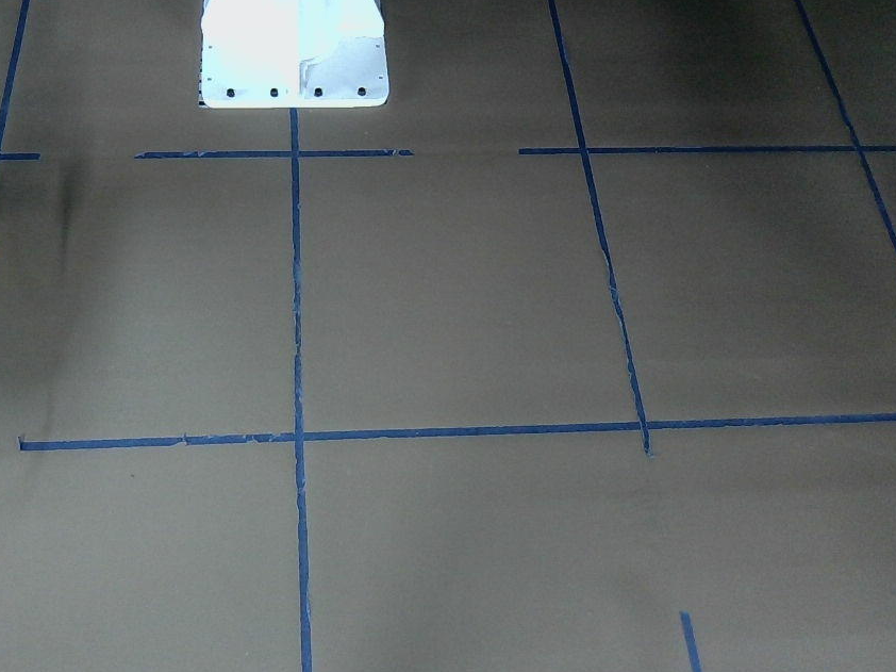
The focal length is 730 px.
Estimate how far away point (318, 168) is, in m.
0.99
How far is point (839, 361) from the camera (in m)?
0.90
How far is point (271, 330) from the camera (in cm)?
88.4
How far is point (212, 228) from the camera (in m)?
0.94
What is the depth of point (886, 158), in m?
1.04
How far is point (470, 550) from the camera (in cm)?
79.0
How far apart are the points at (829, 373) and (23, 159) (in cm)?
105.4
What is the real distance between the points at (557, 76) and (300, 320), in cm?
54.3
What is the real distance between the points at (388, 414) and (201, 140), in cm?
46.4
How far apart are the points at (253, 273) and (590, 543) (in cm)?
50.4
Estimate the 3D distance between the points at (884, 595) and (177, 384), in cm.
80.5
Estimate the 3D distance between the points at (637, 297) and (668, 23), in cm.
49.5
